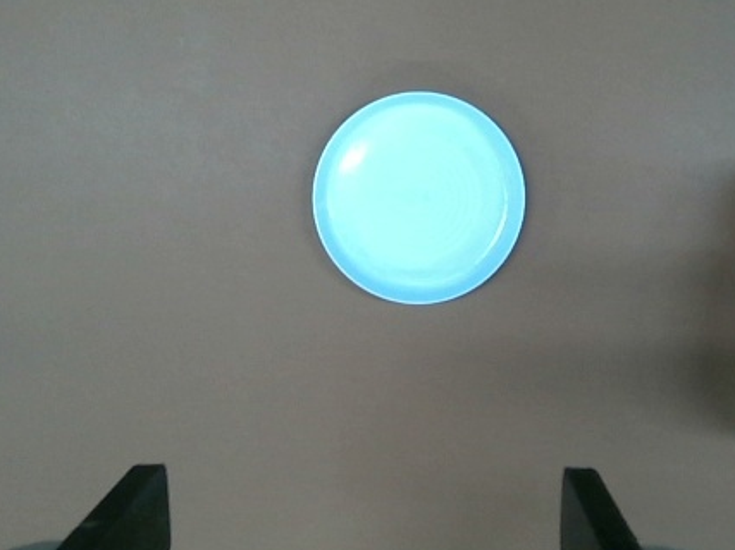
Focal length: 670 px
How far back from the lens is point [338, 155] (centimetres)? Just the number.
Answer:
58.8
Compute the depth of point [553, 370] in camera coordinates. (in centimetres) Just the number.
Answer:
61.1
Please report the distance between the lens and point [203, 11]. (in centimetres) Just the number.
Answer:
59.2
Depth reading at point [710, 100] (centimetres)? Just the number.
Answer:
57.2
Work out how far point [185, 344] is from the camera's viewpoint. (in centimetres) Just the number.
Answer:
63.0
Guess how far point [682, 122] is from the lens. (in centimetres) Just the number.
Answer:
57.6
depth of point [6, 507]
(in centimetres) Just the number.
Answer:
66.2
